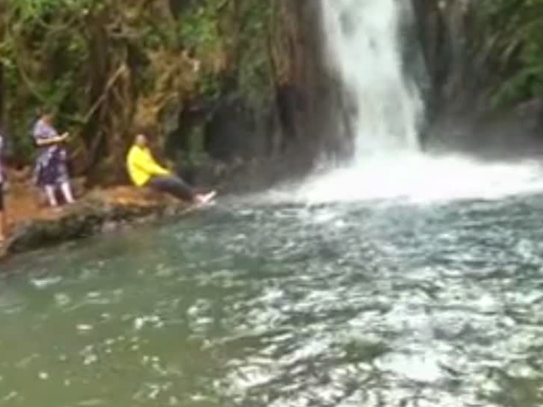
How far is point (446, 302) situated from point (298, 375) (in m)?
2.30

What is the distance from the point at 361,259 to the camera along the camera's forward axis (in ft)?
42.8

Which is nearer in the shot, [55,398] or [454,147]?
[55,398]

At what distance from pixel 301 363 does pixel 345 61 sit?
566 inches

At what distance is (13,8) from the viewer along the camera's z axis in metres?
19.8

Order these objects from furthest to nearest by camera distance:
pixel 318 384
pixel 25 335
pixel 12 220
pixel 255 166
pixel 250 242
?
pixel 255 166
pixel 12 220
pixel 250 242
pixel 25 335
pixel 318 384

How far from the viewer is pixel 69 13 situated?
66.2 ft

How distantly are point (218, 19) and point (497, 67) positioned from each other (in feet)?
19.7

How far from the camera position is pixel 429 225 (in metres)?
14.7

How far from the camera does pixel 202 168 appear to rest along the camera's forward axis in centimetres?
2107

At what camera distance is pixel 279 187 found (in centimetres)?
2005

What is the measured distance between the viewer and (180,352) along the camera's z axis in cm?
994

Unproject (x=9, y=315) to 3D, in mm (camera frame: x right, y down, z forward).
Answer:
(-2575, 1105, 11847)

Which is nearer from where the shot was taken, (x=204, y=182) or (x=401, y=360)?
(x=401, y=360)

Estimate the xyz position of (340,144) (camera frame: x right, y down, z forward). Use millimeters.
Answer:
(1286, -1099, 22457)

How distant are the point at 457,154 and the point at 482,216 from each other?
293 inches

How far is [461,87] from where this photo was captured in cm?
2438

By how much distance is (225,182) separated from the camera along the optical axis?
821 inches

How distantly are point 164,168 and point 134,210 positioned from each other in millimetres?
2225

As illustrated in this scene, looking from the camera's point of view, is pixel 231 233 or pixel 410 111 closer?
pixel 231 233

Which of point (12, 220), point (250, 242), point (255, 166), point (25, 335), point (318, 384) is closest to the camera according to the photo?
point (318, 384)

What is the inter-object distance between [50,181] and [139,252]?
4.11 m

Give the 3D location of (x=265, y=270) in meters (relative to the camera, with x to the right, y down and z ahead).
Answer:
(-0.07, 0.71, 12.87)
